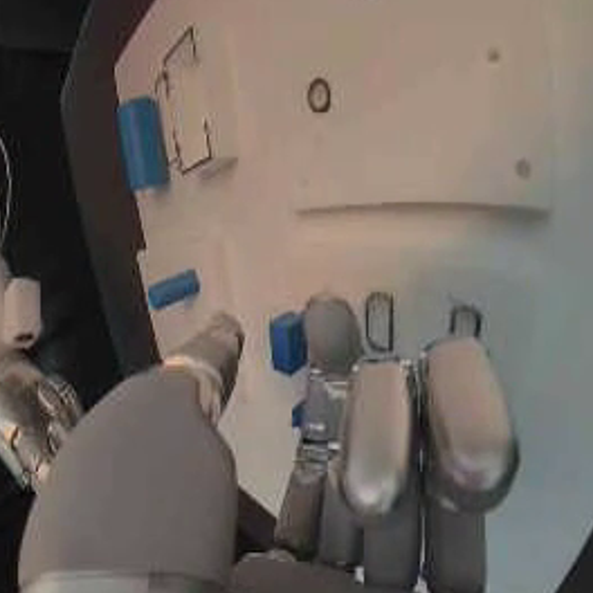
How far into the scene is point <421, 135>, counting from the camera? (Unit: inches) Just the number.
4.2
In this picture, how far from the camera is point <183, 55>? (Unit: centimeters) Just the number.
16.6
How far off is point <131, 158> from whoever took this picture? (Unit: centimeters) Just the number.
21.9
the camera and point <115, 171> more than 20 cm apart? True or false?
True
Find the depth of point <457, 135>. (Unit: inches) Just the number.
3.9
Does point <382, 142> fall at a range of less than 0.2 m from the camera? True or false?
True
